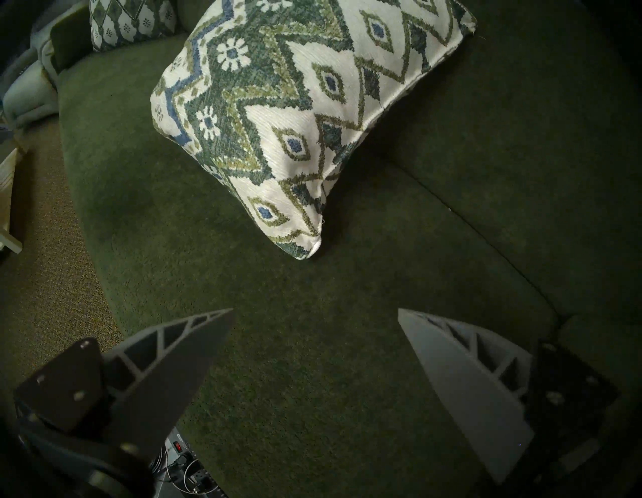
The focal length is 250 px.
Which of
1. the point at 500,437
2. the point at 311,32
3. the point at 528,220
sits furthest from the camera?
the point at 528,220

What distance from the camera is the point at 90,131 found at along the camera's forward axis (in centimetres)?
47.4

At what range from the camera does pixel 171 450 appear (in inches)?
21.50

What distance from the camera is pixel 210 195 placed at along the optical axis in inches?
15.69

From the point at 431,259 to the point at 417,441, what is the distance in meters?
0.26

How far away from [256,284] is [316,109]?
0.23m

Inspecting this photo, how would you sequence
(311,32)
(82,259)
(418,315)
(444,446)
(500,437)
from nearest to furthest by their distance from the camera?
(500,437)
(418,315)
(311,32)
(444,446)
(82,259)

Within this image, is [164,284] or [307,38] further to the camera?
[164,284]

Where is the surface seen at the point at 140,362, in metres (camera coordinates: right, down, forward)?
(-0.051, 0.034, 0.063)

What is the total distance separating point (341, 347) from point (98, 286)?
1062 millimetres

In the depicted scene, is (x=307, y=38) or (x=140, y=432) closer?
(x=140, y=432)

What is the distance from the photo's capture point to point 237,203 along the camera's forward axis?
1.296 feet

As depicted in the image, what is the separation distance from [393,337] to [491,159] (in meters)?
0.30

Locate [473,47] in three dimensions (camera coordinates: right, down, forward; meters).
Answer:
(0.222, -0.282, 0.278)

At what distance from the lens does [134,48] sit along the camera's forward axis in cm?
68.4

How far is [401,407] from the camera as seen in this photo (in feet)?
0.92

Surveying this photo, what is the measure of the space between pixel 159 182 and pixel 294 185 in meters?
0.29

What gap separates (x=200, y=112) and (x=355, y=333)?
1.144ft

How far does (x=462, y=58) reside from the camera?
0.29 meters

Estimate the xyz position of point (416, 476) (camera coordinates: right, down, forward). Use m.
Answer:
(0.122, 0.279, 0.242)

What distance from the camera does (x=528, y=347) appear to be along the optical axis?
32.2 cm

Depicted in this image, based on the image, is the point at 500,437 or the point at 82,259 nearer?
the point at 500,437

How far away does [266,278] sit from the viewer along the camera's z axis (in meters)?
0.34
